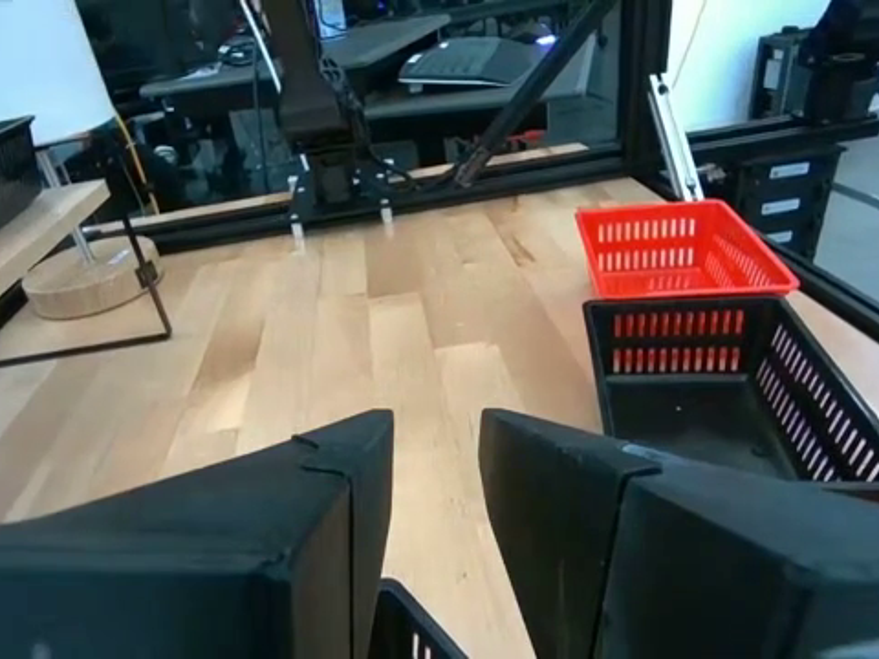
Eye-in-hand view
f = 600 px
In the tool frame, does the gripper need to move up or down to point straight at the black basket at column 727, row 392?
Down.
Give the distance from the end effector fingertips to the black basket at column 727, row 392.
About 32.0cm.
